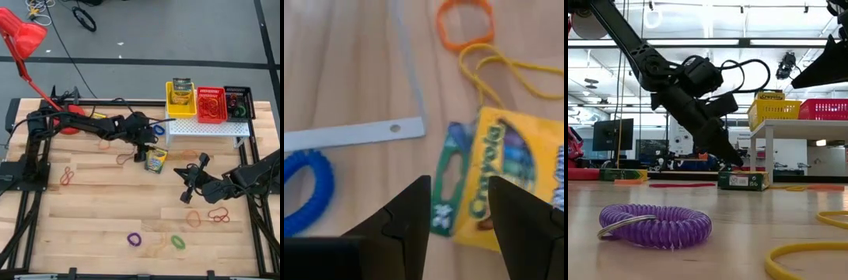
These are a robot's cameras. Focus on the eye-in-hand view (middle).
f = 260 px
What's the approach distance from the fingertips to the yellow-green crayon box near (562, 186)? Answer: That'd be 0.6 in.
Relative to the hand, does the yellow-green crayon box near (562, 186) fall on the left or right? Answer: Right, that's it.
